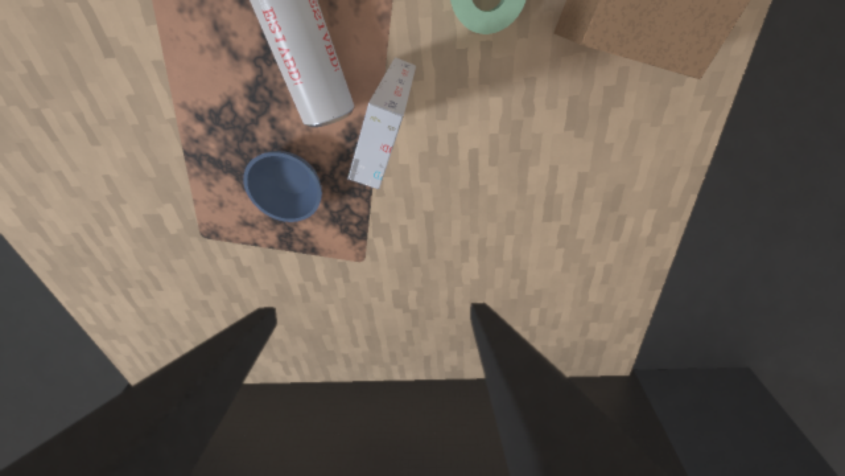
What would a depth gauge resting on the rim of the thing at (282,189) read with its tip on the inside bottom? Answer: 3.0 cm
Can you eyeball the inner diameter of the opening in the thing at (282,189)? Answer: 7.7 cm
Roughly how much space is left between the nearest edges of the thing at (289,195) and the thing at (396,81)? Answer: 9.1 cm
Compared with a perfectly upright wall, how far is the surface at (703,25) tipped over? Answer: 90 degrees
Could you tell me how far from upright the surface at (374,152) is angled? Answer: 90 degrees
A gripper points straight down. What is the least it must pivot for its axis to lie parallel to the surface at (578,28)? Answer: 0 degrees
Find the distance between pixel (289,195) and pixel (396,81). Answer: 22.3 cm
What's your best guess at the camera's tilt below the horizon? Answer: 56 degrees
